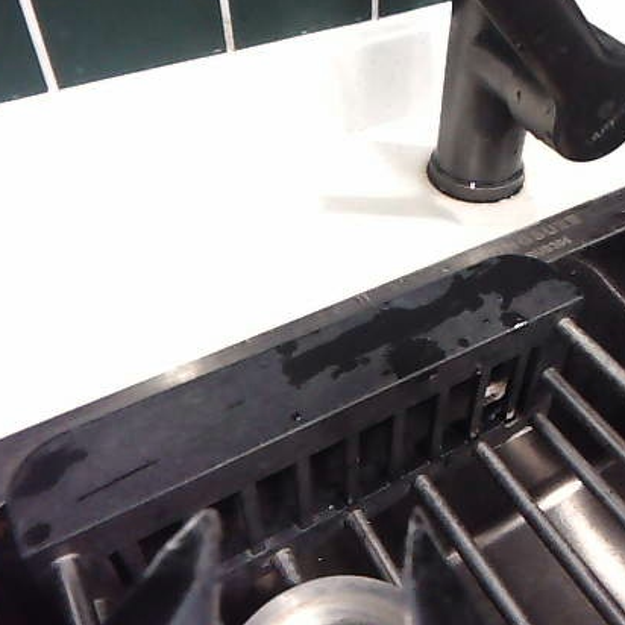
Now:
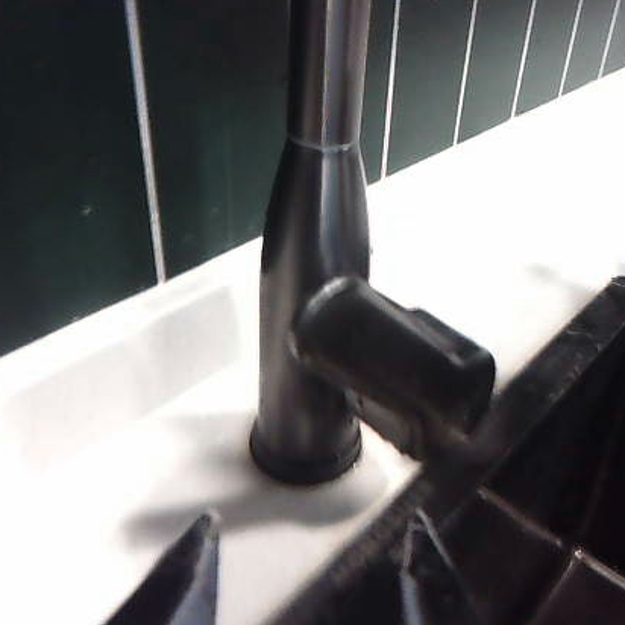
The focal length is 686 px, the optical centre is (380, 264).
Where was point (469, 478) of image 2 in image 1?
[616, 221]
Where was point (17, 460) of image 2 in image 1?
[251, 135]
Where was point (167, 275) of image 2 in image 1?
[380, 12]
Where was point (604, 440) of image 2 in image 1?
out of view
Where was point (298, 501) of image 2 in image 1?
[456, 209]
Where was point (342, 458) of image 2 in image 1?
[502, 185]
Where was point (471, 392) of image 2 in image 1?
[621, 96]
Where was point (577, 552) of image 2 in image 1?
out of view
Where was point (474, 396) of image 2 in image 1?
[624, 102]
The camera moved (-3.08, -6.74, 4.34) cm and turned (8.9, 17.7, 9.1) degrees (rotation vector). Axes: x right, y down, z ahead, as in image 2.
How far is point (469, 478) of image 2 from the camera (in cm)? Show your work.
Match in image 1: (616, 221)
Lens distortion: small
With the camera's turn undone = (616, 221) rotated by (-8.9, -17.7, -9.1) degrees = (395, 309)
Shift in y = 309 - 478 = -169 px
Pixels from centre = 309 - 264 = 45 px
Depth = (focal length · move down - pixels from centre · move ahead) / shift = (686 · (-6.74) - 45 · 4.34) / (-169) = (-4623.64 - 195.3) / (-169) = -4818.94 / (-169) = 28.5 cm
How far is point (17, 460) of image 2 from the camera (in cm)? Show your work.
Match in image 1: (251, 135)
Lens distortion: small
With the camera's turn undone = (251, 135) rotated by (-8.9, -17.7, -9.1) degrees = (2, 277)
Shift in y = 277 - 460 = -183 px
Pixels from centre = 277 - 264 = 13 px
Depth = (focal length · move down - pixels from centre · move ahead) / shift = (686 · (-6.74) - 13 · 4.34) / (-183) = (-4623.64 - 56.42) / (-183) = -4680.06 / (-183) = 25.6 cm
